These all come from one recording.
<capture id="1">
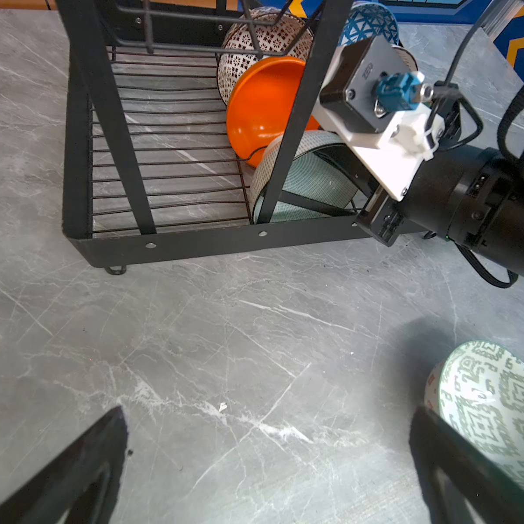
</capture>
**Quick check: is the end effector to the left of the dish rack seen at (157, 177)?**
nope

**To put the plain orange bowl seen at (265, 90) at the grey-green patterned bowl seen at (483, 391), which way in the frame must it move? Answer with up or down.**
down

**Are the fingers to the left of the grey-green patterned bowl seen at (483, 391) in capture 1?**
yep

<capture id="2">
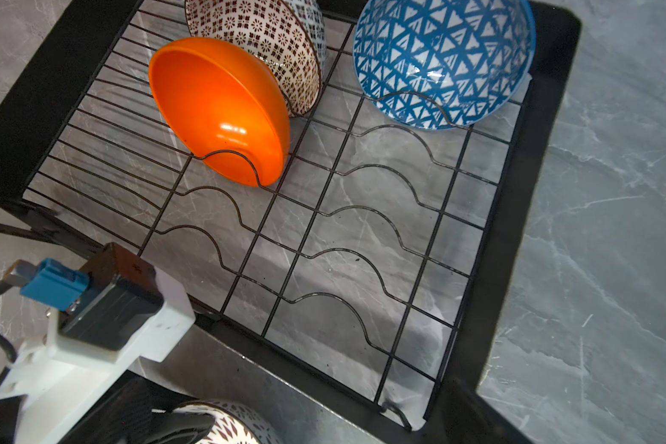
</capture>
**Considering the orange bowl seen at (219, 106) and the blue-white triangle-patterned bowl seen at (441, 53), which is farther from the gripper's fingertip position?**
the blue-white triangle-patterned bowl

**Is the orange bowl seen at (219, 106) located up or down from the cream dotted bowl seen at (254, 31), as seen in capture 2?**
down

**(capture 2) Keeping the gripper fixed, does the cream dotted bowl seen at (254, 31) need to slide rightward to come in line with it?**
yep

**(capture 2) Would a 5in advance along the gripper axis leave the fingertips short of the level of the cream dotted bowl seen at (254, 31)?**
yep

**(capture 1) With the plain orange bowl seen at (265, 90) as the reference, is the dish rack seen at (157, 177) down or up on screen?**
down

